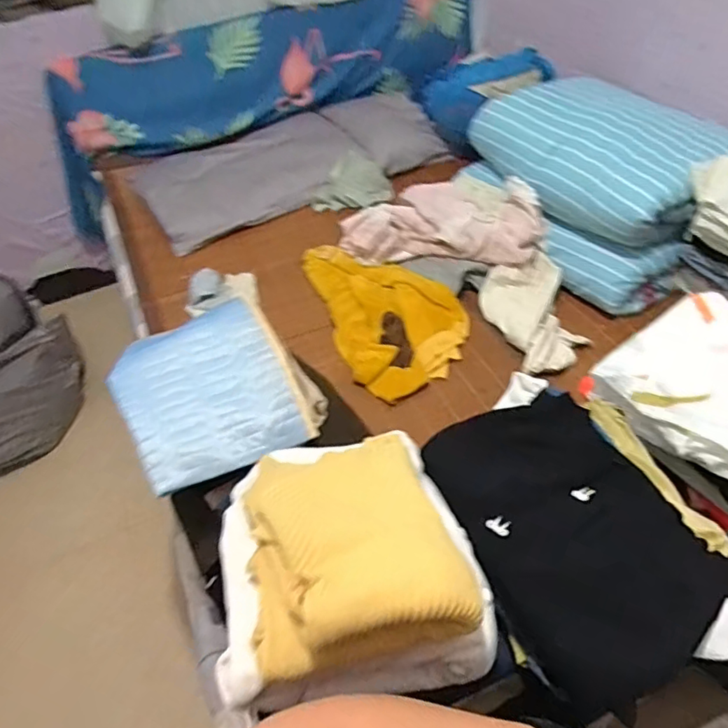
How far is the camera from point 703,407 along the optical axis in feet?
2.330

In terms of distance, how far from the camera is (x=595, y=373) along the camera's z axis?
814 millimetres

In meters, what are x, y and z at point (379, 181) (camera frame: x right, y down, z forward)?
(0.046, -0.553, 1.683)

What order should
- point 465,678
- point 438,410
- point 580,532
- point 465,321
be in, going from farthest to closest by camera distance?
1. point 465,321
2. point 438,410
3. point 580,532
4. point 465,678

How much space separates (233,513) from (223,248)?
1195 millimetres

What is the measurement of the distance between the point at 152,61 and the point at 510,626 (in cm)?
185.5

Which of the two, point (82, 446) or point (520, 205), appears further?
point (82, 446)

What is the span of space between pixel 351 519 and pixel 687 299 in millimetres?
660

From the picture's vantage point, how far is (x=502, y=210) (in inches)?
56.23

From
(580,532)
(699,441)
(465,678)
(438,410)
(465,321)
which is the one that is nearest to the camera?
(465,678)

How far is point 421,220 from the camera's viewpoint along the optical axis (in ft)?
4.872

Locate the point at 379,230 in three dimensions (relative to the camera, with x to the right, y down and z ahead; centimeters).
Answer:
(3.9, -34.4, 143.3)

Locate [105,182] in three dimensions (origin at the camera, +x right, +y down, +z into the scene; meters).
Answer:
(-0.881, -0.619, 1.892)

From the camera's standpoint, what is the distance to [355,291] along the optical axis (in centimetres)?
140.0

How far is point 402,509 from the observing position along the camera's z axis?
530mm

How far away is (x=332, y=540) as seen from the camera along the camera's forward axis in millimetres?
502

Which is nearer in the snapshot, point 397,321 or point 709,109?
point 397,321

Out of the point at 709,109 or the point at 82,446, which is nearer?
the point at 709,109

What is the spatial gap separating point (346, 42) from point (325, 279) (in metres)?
1.052

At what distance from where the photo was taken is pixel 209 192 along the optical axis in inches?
68.13

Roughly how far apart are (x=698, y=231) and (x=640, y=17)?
818 mm

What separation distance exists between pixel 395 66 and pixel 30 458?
184.1 cm

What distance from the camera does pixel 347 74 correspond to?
2.023 m
